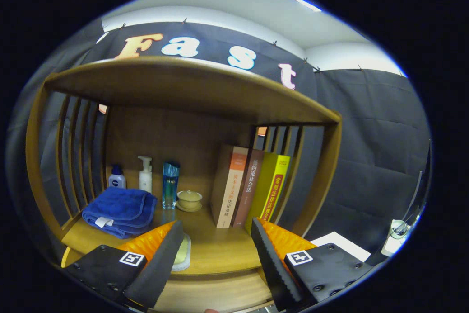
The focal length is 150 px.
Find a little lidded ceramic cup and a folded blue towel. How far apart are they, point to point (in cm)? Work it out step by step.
Little lidded ceramic cup: at (189, 200), depth ≈ 45.4 cm
Folded blue towel: at (120, 211), depth ≈ 28.5 cm
Offset across the image ≈ 14.6 cm
Depth offset = 45.4 − 28.5 = 16.9 cm
Total distance = √(offset across the image² + depth offset²) = √(14.6² + 16.9²) = 22.3 cm
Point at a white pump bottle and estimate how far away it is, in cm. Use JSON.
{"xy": [145, 174], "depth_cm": 45.1}
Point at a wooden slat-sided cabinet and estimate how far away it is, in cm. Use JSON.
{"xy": [176, 86], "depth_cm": 22.0}
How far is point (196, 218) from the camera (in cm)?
44.8
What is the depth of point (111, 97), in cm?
28.0
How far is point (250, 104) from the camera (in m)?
0.280
